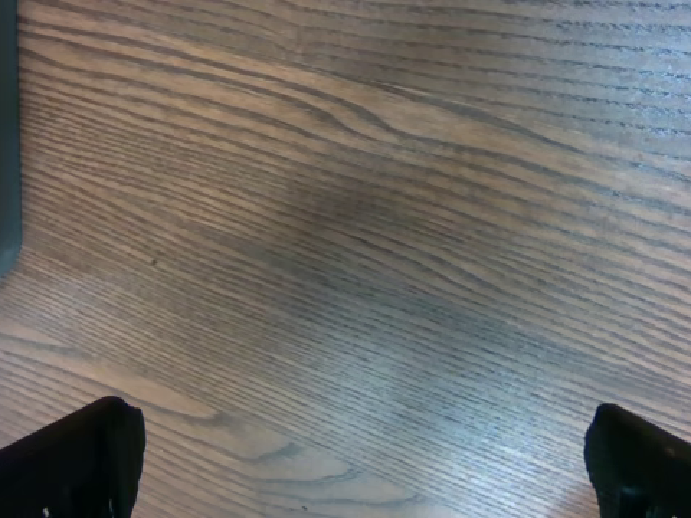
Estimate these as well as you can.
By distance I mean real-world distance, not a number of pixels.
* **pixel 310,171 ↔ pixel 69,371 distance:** 18.3 cm
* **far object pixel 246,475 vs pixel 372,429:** pixel 246,475
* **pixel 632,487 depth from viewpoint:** 7.9 cm
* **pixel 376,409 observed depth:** 20.3 cm
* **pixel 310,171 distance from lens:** 18.3 cm
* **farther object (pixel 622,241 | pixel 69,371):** pixel 69,371
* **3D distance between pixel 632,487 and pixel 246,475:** 20.0 cm
